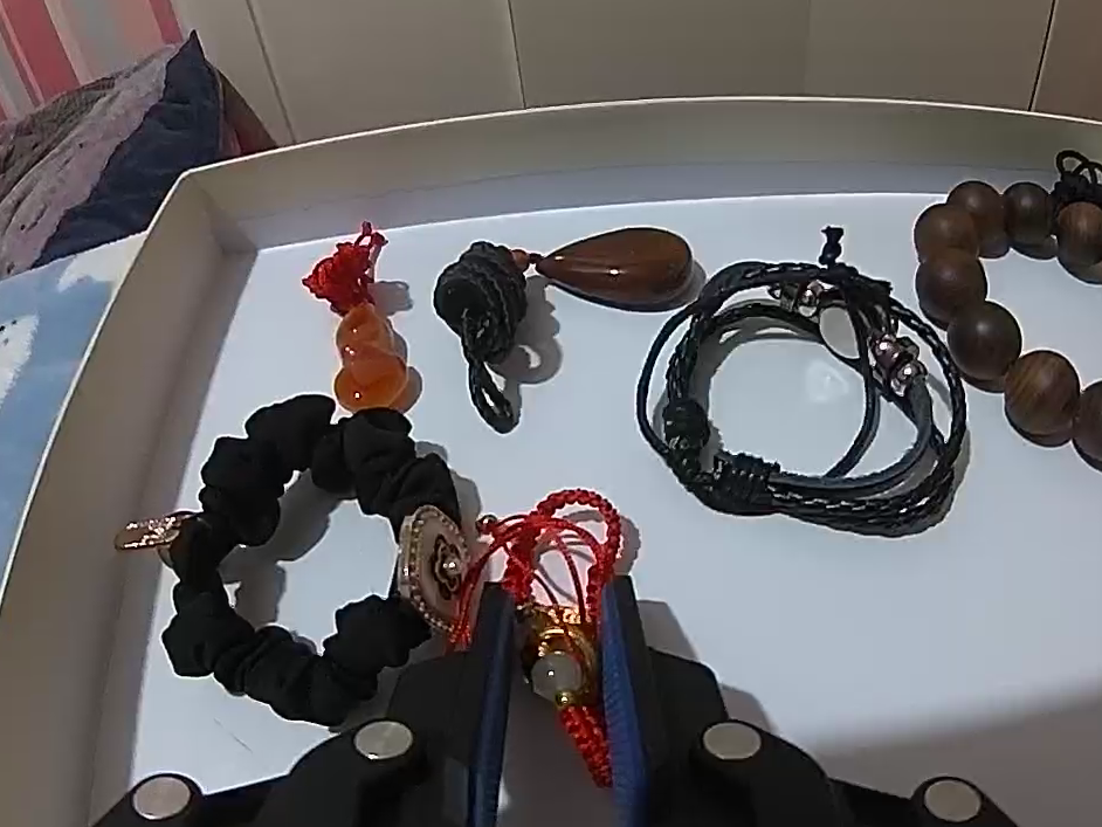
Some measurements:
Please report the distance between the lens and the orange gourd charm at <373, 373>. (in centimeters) 16.5
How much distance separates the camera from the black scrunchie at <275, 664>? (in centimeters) 11.6
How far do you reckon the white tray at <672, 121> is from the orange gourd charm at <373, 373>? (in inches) 4.1
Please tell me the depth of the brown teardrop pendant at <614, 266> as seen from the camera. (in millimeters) 174
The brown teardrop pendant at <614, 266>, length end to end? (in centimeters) 4.0
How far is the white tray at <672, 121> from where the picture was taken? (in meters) 0.184
